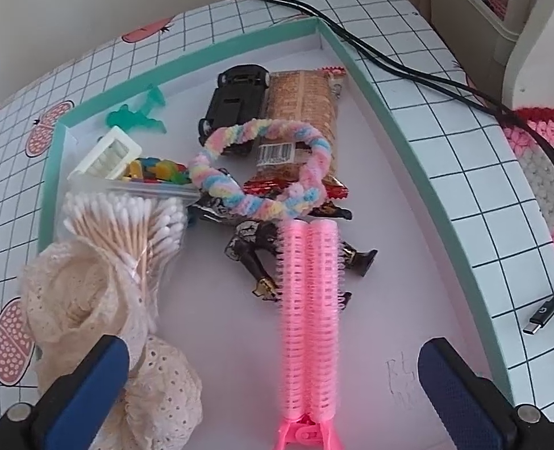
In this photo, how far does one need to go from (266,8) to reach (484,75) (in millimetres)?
236

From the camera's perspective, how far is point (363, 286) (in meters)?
0.171

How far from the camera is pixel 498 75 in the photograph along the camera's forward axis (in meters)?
0.270

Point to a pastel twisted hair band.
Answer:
(259,171)

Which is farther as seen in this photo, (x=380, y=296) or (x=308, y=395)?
(x=380, y=296)

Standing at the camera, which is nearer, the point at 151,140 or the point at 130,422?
the point at 130,422

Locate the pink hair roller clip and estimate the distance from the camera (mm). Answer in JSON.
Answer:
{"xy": [310, 324], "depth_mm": 132}

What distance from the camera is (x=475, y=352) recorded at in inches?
5.49

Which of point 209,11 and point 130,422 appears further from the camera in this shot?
point 209,11

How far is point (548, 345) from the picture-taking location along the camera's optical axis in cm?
13.8

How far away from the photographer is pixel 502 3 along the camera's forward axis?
27.7cm

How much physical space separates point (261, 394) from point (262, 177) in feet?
0.368

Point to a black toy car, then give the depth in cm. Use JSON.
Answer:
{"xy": [233, 97], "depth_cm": 20.8}

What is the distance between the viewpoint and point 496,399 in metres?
0.065

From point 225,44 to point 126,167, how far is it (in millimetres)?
125

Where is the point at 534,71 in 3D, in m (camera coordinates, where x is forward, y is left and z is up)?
(0.166, -0.168, 0.101)

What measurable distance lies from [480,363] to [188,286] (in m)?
0.157

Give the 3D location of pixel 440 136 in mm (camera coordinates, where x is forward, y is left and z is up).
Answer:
(205, -106, 58)

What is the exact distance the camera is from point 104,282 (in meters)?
0.142

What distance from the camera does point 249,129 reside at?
184 millimetres
